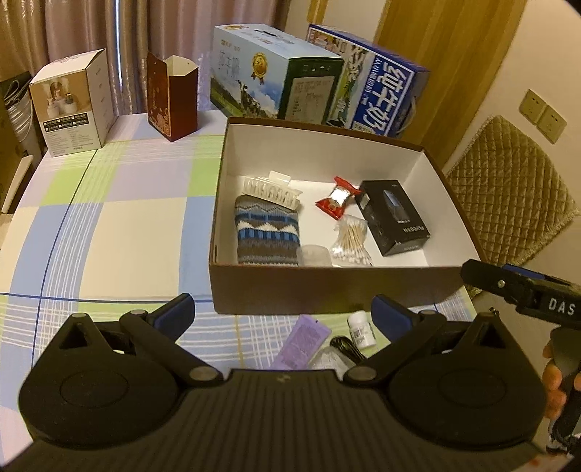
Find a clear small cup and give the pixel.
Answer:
(314, 256)

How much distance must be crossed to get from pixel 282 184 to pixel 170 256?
19.4cm

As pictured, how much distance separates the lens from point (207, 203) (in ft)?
1.339

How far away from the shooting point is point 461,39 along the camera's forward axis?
479 mm

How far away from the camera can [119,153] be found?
443 millimetres

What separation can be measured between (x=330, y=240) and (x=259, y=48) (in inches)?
13.33

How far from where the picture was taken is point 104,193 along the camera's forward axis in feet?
1.247

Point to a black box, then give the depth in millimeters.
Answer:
[394, 218], 395 millimeters

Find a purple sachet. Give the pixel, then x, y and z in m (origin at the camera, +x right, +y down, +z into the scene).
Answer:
[303,341], at (0.023, 0.127, 0.292)

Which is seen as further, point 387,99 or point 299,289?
point 387,99

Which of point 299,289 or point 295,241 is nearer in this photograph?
point 299,289

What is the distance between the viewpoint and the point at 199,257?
0.352 metres

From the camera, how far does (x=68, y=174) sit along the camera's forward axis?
0.386 metres

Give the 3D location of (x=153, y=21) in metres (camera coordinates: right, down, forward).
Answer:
(-0.610, -0.975, 0.868)

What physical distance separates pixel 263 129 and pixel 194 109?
192 mm

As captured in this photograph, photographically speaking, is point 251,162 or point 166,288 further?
point 251,162

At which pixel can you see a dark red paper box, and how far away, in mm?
(173, 96), 408 mm

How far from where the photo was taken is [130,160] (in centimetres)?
43.5

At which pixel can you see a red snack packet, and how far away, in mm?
[336, 198], 426 mm

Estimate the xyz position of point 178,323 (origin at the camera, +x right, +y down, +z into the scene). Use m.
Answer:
(-0.049, 0.042, 0.112)

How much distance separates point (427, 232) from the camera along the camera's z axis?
390 mm

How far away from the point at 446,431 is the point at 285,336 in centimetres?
28.9

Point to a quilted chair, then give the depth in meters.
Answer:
[508, 189], 0.596 meters
